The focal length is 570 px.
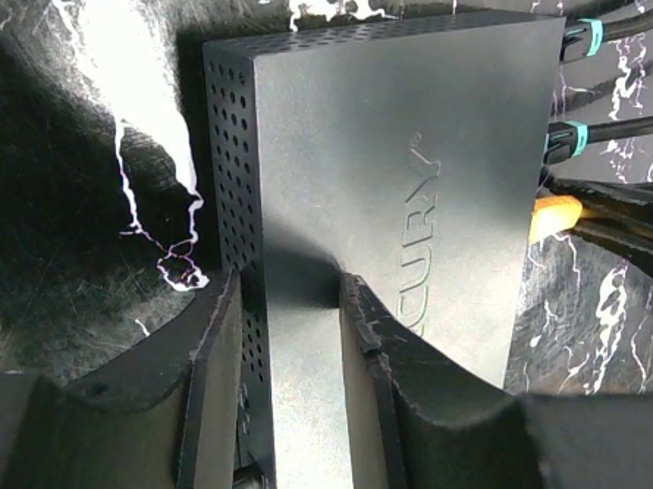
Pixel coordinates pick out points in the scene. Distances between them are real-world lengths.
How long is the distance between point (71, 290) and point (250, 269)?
0.141 feet

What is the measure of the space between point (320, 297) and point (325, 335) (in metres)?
0.013

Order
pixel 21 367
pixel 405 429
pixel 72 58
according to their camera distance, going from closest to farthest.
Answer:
1. pixel 405 429
2. pixel 72 58
3. pixel 21 367

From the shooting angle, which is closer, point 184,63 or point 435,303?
point 184,63

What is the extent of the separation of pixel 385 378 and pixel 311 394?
0.080m

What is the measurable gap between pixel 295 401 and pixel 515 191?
0.091 m

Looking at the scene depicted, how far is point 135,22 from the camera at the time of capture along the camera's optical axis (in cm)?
11.8

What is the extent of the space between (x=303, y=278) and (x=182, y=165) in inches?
1.59

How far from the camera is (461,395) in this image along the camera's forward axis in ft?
0.251

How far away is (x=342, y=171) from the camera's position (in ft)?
0.438

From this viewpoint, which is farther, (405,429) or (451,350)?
(451,350)

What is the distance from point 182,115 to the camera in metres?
0.133

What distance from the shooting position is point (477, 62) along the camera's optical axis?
146 mm

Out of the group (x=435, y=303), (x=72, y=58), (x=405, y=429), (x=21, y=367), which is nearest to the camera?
(x=405, y=429)

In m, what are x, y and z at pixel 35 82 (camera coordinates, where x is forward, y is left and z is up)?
(0.112, 0.059, 0.033)

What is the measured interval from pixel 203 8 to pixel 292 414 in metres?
0.106

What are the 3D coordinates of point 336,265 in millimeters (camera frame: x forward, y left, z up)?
(145, -2, -5)

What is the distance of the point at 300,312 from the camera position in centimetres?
14.4

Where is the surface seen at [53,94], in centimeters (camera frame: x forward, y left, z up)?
(11.5, 5.7, 3.1)

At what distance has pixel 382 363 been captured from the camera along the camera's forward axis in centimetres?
9.0

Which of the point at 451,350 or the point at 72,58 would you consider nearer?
the point at 72,58

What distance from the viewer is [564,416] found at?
34 mm

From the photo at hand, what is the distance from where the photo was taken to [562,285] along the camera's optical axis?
273mm
